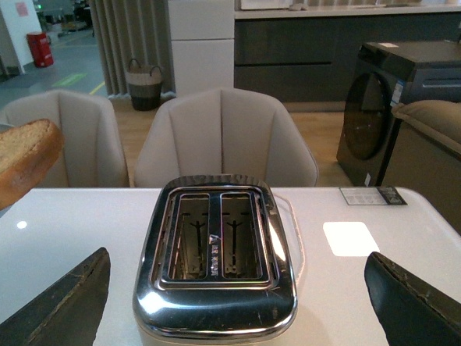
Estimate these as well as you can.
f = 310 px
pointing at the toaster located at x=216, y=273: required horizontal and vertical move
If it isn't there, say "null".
0.4 cm left; 14.7 cm down
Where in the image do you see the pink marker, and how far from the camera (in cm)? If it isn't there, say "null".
null
